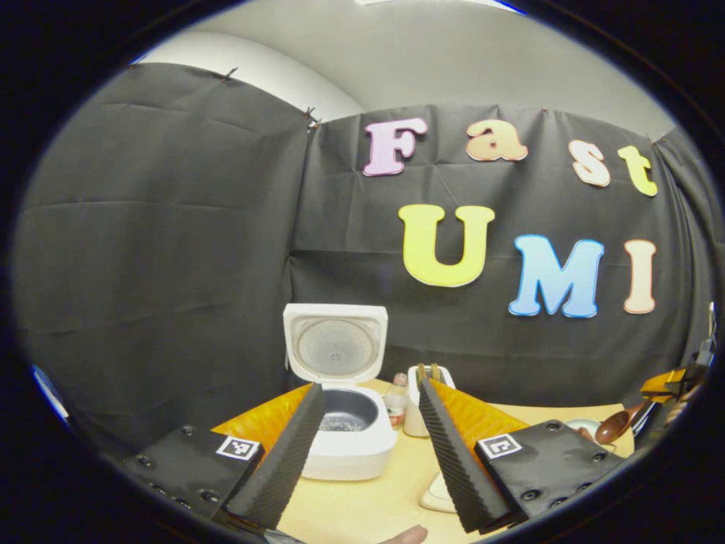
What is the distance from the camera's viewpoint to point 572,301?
0.625 m

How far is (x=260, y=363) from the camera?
0.960 m

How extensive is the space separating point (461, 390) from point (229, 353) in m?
0.964

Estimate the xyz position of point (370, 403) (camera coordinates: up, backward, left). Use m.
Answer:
(-0.386, -0.539, -0.018)

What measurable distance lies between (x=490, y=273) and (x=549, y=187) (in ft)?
1.488

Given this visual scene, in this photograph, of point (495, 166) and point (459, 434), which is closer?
point (459, 434)

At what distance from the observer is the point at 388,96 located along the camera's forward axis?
2.327 m

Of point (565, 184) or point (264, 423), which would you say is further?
point (565, 184)

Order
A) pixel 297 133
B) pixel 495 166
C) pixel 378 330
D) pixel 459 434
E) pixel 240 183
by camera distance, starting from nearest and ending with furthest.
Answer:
pixel 459 434 → pixel 378 330 → pixel 495 166 → pixel 240 183 → pixel 297 133

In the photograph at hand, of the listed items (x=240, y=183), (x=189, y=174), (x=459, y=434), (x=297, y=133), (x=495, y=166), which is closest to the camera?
(x=459, y=434)

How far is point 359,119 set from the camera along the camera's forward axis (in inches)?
43.06

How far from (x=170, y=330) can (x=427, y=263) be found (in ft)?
3.245

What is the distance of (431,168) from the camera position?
0.902m

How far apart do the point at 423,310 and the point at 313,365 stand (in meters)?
0.485

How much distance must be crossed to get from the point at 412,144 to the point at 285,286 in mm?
969

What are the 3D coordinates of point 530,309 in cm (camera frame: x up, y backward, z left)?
(-15.2, -71.4, -60.8)

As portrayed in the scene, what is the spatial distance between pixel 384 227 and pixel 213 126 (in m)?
0.923

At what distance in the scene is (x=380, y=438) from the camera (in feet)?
1.245

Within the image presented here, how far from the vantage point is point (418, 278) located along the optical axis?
899 millimetres

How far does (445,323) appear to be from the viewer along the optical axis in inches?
33.82

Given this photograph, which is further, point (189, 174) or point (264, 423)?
point (189, 174)

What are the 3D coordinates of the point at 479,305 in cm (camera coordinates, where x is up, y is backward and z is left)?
(-13.9, -80.5, -43.0)

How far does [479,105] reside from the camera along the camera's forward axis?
0.774m
